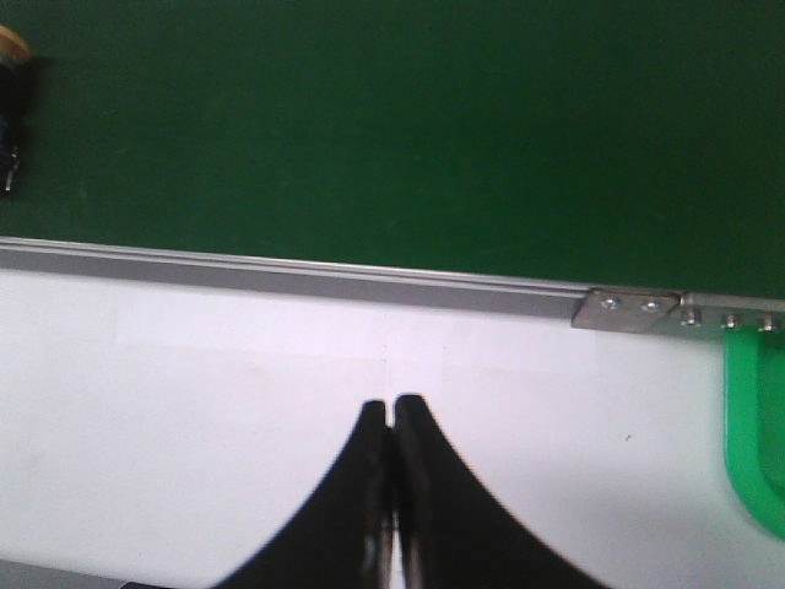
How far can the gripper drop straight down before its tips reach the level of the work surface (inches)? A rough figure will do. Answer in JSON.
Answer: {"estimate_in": 8}
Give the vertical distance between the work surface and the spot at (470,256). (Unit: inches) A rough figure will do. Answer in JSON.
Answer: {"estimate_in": 3}
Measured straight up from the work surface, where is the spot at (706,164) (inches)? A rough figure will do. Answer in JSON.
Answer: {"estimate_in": 3}
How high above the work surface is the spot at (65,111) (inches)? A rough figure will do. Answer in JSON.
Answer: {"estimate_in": 3}
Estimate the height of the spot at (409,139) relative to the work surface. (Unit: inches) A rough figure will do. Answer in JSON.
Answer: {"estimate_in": 3}
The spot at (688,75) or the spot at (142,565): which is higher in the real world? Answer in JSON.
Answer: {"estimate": "spot at (688,75)"}
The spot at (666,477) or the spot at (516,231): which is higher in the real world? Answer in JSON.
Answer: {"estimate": "spot at (516,231)"}
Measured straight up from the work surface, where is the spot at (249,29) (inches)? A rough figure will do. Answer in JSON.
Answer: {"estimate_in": 3}
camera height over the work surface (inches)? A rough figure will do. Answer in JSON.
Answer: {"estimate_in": 12}
